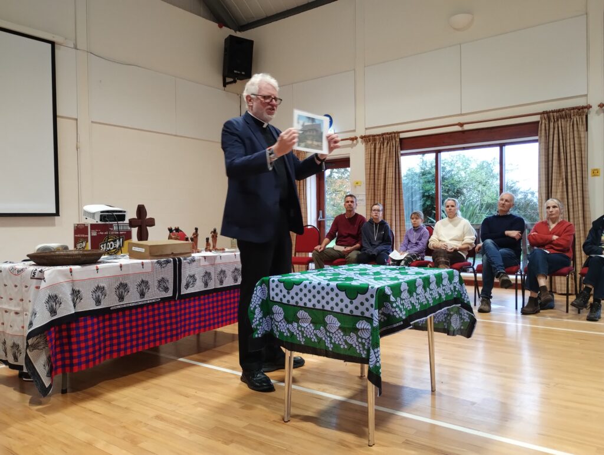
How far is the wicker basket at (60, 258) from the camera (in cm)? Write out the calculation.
Endpoints: (28, 257), (103, 255)
True span ≈ 38.5 cm
Span in pixels = √((103 - 28)² + (257 - 255)²) = 75 px
Focal length ≈ 460 px
Depth = focal length × true span / span in pixels = 460 × 38.5 / 75 = 236.1 cm
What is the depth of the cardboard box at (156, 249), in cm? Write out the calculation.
Endpoints: (127, 250), (192, 248)
True span ≈ 38.4 cm
Span in pixels = √((192 - 127)² + (250 - 248)²) = 65 px
Depth = focal length × true span / span in pixels = 460 × 38.4 / 65 = 271.8 cm
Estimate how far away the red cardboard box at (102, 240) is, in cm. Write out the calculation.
Endpoints: (73, 238), (131, 239)
True span ≈ 36.9 cm
Span in pixels = √((131 - 73)² + (239 - 238)²) = 58 px
Depth = focal length × true span / span in pixels = 460 × 36.9 / 58 = 292.7 cm
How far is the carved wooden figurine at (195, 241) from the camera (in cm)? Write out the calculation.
Endpoints: (195, 227), (194, 252)
True span ≈ 18.9 cm
Span in pixels = √((195 - 194)² + (252 - 227)²) = 25 px
Depth = focal length × true span / span in pixels = 460 × 18.9 / 25 = 347.8 cm
